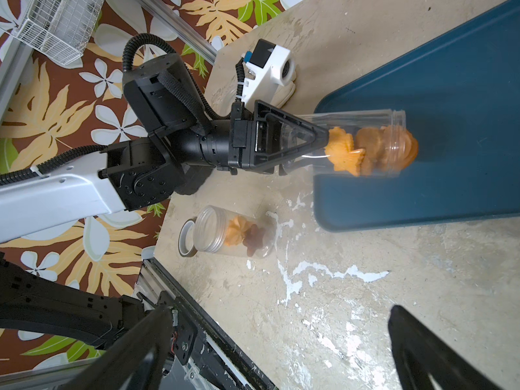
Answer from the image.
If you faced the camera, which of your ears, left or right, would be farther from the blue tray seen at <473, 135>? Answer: right
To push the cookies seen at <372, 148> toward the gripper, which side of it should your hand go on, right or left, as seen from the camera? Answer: right
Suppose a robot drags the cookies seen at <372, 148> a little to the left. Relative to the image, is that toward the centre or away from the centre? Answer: toward the centre
